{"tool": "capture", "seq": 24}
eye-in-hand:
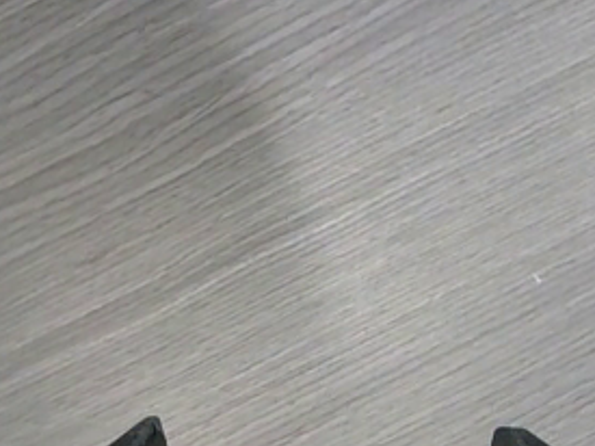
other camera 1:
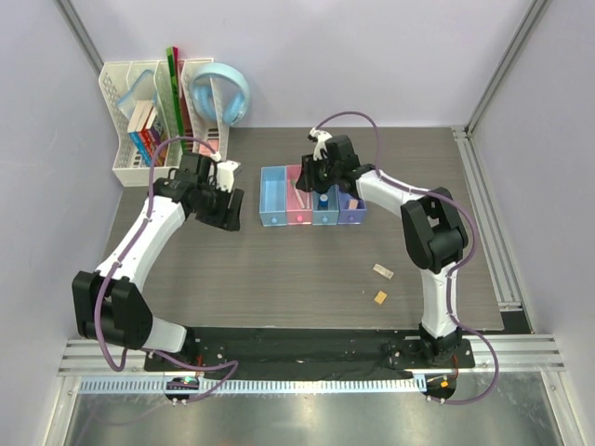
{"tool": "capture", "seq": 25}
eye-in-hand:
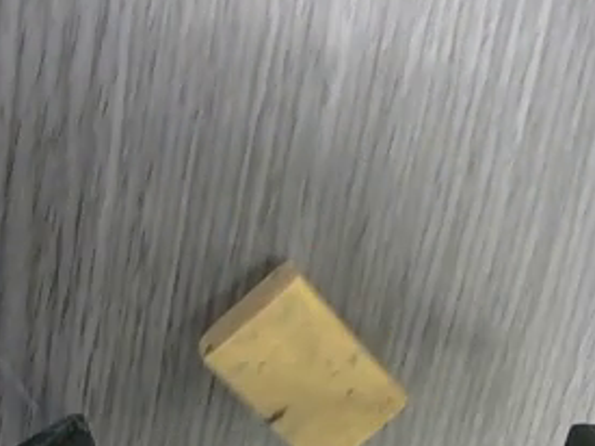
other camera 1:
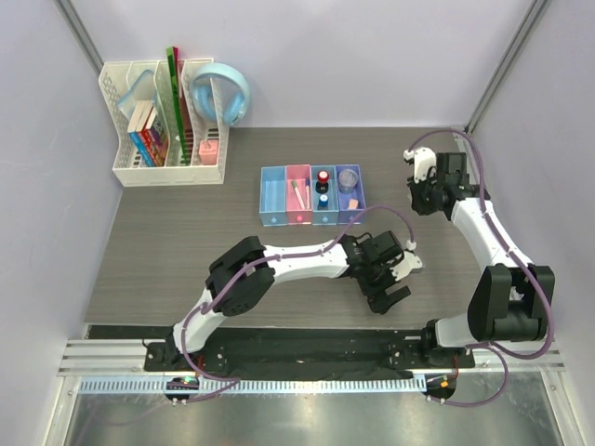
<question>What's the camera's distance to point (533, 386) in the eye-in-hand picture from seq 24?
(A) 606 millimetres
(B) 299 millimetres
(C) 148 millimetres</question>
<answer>(B) 299 millimetres</answer>
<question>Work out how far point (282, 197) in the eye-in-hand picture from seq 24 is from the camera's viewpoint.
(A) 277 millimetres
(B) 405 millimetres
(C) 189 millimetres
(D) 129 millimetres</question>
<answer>(A) 277 millimetres</answer>
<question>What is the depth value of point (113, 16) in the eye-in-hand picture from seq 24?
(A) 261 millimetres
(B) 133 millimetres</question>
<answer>(A) 261 millimetres</answer>
